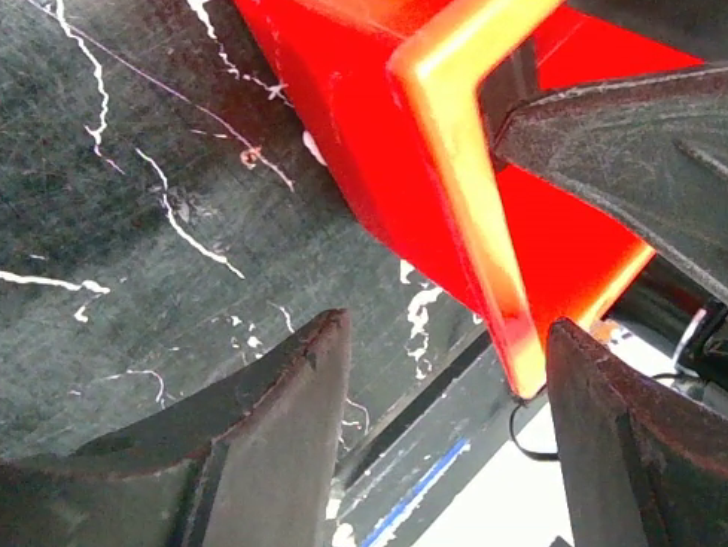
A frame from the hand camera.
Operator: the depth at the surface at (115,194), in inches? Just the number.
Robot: 6.1
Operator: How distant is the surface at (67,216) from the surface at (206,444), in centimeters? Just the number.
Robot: 9.4
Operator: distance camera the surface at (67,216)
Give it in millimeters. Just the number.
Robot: 152
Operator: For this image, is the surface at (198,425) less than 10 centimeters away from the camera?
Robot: yep
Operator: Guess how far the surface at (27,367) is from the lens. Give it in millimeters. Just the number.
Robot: 167
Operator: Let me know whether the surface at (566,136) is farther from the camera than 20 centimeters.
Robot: nope
